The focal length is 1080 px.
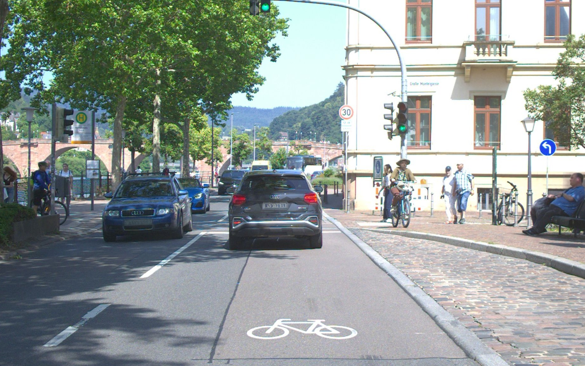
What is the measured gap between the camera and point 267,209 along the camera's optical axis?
19157 mm

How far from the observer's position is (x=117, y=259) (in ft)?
62.1

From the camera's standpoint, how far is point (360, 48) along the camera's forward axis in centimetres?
4314

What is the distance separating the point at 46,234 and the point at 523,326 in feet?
54.7

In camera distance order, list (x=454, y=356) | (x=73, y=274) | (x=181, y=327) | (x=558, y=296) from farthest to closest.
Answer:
(x=73, y=274) > (x=558, y=296) > (x=181, y=327) > (x=454, y=356)

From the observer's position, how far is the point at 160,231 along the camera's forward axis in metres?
24.0

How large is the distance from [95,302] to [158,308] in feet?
3.22

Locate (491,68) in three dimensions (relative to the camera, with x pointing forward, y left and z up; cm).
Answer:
(4225, -775, 443)

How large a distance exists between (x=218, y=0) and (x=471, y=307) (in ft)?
113

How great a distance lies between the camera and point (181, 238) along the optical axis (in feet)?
79.2

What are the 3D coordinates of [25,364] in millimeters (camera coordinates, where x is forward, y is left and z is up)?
(8499, 2094, -1411)

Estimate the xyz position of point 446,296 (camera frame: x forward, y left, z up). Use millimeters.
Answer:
(12428, -1758, -1297)

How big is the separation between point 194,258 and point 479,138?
84.6 ft

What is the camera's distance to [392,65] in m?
42.8

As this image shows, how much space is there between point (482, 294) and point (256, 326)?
11.3 ft

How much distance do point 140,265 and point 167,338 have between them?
7.77 meters

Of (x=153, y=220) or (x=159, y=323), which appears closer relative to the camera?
(x=159, y=323)

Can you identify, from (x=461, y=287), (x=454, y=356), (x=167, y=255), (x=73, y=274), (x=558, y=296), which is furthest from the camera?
(x=167, y=255)

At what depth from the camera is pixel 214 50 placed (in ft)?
154

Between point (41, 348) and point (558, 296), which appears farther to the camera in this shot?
point (558, 296)

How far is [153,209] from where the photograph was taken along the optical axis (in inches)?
945

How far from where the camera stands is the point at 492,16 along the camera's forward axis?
139 ft

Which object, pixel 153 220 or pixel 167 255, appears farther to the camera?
pixel 153 220
